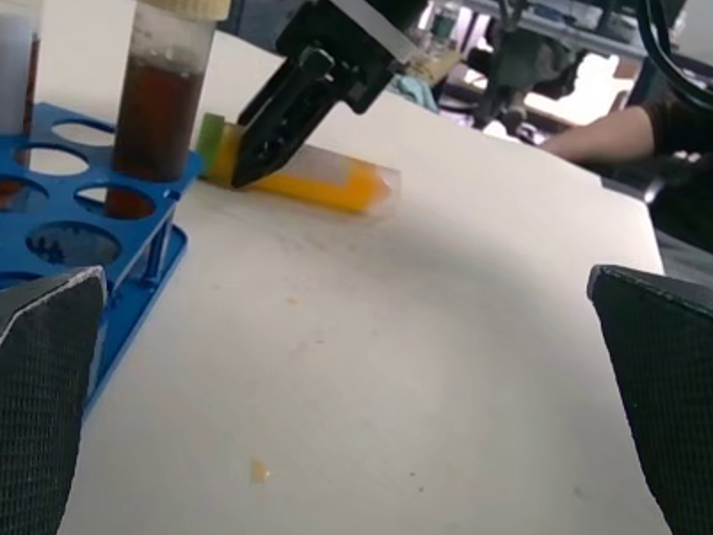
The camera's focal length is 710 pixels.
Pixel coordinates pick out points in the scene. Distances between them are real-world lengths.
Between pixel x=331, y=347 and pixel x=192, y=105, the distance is 10.9 cm.
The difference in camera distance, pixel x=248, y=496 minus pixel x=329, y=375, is -6.3 cm.
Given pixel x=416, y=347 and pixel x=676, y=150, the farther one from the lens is pixel x=676, y=150.
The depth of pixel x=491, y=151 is 61.3 cm.
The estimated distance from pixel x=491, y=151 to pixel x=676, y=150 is 64.1 cm.
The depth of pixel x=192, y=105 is 25.4 cm.
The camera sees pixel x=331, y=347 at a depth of 28.3 cm.
